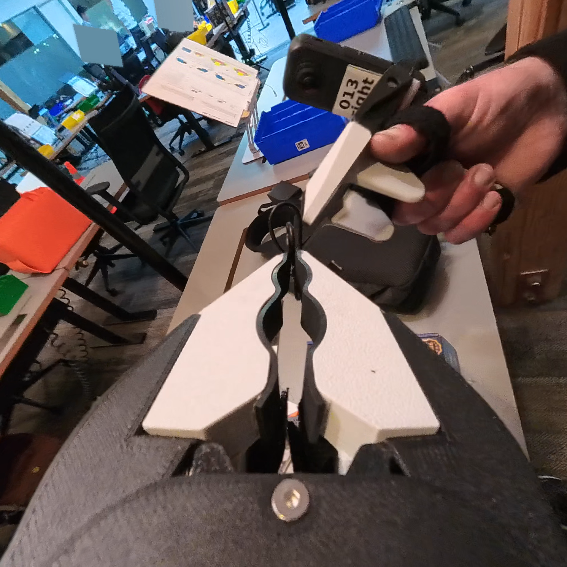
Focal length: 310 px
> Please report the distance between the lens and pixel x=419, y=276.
501 mm
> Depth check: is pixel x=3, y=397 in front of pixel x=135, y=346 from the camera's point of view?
yes
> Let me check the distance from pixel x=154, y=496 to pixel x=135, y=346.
2351 mm
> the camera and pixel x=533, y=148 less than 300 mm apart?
yes
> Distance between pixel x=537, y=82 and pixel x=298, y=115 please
1053 mm
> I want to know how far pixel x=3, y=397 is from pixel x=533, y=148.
1969 mm
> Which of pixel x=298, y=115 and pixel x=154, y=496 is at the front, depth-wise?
pixel x=154, y=496
